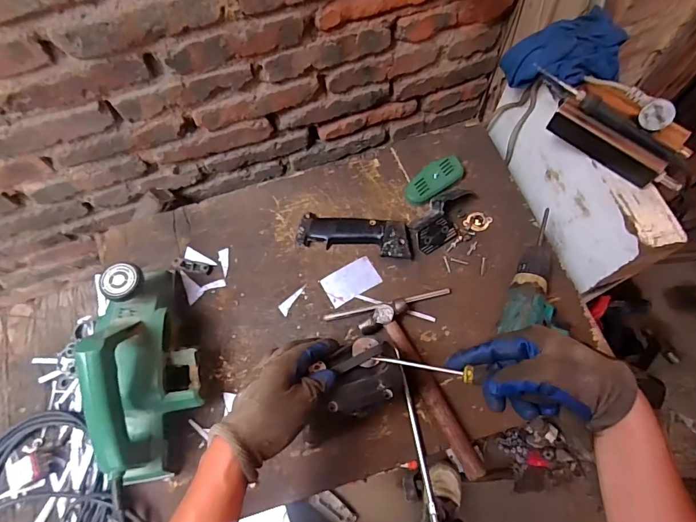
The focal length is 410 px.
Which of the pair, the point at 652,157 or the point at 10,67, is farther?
the point at 10,67

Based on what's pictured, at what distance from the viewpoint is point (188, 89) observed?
685mm

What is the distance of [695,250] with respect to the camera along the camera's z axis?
48.94 inches

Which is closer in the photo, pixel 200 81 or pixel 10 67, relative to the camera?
pixel 10 67

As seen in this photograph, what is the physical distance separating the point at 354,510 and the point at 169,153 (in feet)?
3.56

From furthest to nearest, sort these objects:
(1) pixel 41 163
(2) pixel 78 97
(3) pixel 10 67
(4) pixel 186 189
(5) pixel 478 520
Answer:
1. (5) pixel 478 520
2. (4) pixel 186 189
3. (1) pixel 41 163
4. (2) pixel 78 97
5. (3) pixel 10 67

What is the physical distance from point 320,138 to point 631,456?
766 mm

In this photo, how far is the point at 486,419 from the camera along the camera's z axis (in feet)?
1.76

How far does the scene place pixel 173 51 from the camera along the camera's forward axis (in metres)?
0.61

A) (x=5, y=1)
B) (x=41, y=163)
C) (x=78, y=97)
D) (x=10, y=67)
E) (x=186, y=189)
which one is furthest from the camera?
(x=186, y=189)

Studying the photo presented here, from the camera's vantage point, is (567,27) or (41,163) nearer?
(567,27)

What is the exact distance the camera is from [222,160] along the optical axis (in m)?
0.85

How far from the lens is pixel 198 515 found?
339 mm

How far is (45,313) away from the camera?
2.134 feet

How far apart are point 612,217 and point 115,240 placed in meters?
0.73

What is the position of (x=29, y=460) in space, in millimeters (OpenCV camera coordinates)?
(-426, 267, 551)

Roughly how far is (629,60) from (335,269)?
0.65 meters

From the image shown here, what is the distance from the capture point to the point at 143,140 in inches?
29.16

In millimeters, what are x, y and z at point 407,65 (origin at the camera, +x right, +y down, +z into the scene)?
(116, -381, 803)

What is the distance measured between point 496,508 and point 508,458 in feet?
0.47

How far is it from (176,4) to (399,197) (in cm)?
41.7

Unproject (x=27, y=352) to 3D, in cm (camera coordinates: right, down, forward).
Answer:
(-48.6, 13.9, 62.5)

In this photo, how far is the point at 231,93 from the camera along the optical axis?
72.2 cm
